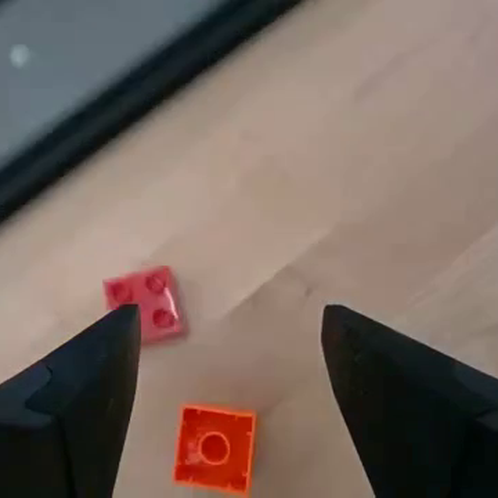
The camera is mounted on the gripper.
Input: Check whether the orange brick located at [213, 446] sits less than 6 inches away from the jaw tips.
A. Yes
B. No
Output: A
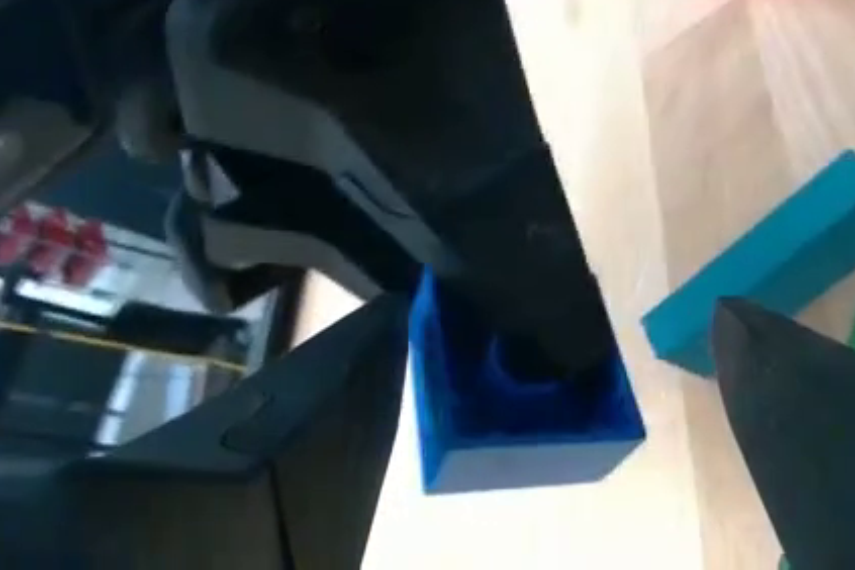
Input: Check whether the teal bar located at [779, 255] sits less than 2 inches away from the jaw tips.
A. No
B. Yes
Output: A
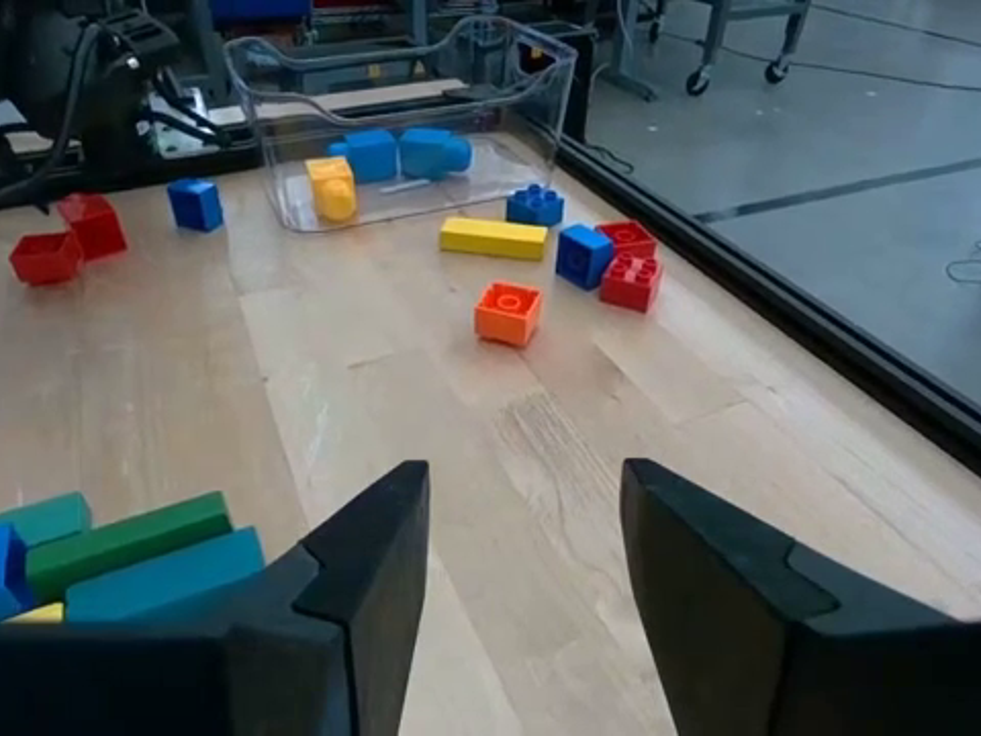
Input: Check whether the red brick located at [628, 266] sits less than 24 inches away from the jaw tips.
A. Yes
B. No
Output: A
